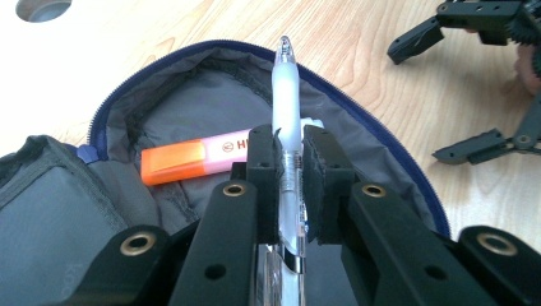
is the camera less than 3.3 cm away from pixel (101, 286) Nope
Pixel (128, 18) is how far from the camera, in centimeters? Close to 25.9 cm.
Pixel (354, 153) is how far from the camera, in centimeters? Close to 19.2 cm.
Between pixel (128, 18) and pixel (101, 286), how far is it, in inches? Roughly 11.0 in in a straight line.
